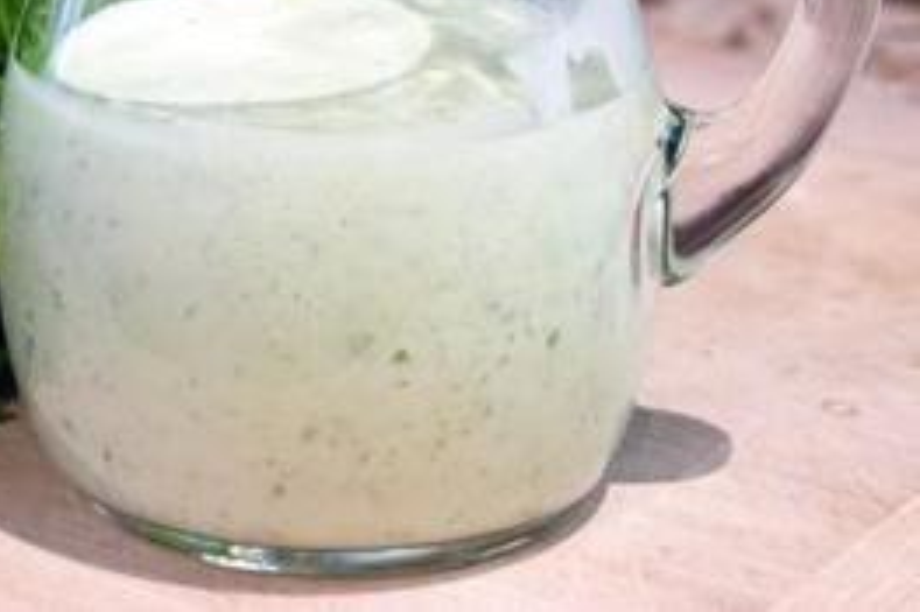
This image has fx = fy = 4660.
Relative to the camera, the glass pitcher sits at a depth of 0.76 m.
The camera's distance to the white creamy dressing comes out to 0.73 m.
